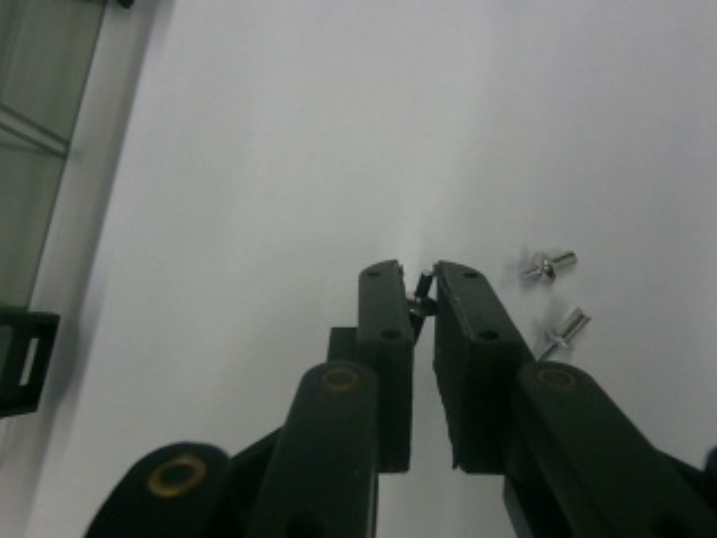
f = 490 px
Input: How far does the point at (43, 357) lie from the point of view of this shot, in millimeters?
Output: 135 millimeters.
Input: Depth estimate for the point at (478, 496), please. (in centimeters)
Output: 13.2 centimeters.
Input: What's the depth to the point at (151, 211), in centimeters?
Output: 14.4 centimeters.
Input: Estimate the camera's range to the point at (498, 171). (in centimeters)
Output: 13.9 centimeters.
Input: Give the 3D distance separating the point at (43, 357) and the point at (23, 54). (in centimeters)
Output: 7.8 centimeters.
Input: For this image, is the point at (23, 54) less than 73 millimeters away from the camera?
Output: No.
